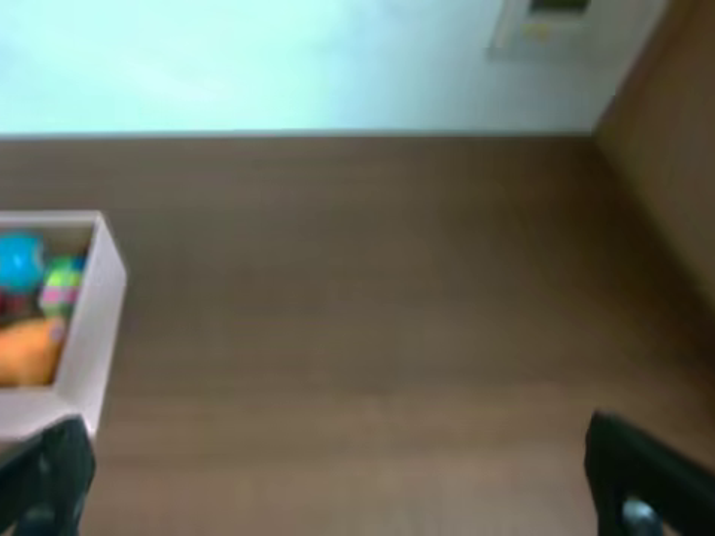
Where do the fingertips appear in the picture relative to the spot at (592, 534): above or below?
above
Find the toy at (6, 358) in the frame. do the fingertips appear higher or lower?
lower
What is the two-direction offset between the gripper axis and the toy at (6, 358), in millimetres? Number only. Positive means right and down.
(-267, 165)
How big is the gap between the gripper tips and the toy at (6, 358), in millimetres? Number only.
407
